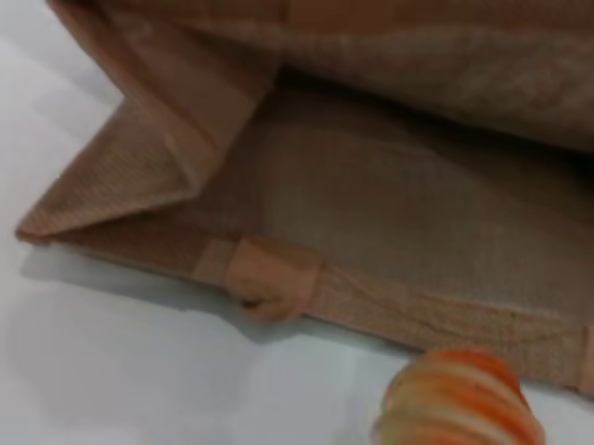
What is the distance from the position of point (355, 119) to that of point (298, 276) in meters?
0.106

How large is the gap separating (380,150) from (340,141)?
0.83 inches

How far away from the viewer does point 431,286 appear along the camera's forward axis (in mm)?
242

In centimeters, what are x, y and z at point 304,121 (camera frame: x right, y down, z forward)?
(0.1, -5.3, 29.3)

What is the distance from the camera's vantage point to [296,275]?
0.763 feet

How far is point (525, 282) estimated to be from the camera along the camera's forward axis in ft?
0.818

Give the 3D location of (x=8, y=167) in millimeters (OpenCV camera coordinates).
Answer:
(-133, -26, 256)

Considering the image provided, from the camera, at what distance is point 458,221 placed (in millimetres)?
267

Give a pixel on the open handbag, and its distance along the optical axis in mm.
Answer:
(372, 213), 263 mm

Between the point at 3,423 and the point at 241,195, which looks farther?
the point at 241,195

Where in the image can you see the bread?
(463, 404)

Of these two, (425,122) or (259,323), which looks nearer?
(259,323)

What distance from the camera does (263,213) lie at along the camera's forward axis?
0.253m

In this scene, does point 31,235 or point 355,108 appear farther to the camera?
point 355,108

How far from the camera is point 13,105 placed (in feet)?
0.923

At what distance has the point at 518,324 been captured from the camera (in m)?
0.237

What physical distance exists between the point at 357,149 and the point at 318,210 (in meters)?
0.046

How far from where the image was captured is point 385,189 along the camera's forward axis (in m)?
0.273

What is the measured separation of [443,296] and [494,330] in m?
0.024
